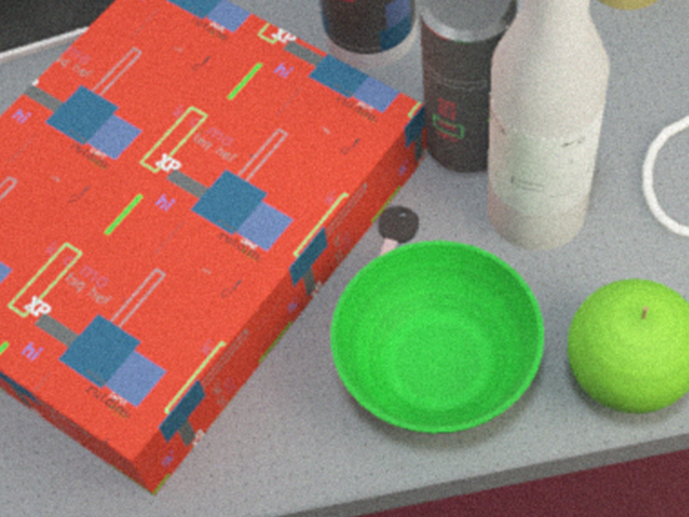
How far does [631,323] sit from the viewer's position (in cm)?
64.7

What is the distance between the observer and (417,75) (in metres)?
0.822

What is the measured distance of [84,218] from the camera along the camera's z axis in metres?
0.721

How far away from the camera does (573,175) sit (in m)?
0.686

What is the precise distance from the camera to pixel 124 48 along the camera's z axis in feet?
2.561

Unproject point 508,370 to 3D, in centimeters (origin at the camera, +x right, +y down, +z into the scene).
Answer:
(9.2, 6.3, 69.9)

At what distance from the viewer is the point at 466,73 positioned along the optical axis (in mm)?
691

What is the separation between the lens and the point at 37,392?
66.9 centimetres

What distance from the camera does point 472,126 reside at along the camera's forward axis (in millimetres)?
733

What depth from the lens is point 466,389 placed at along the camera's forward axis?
70.5 centimetres

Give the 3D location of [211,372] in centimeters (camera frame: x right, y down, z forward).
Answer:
(-7.1, 6.1, 67.4)

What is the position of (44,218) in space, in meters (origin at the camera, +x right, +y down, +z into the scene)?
(-0.170, -0.023, 0.723)

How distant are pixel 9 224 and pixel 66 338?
84 mm
